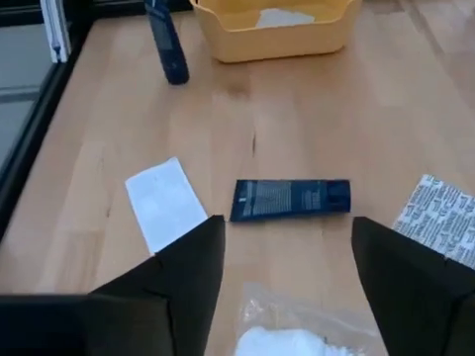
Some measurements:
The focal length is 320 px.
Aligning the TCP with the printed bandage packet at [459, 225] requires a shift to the right.
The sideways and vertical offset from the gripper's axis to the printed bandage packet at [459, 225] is 15.5cm right and 7.7cm down.
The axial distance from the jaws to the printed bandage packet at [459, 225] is 14.0cm.
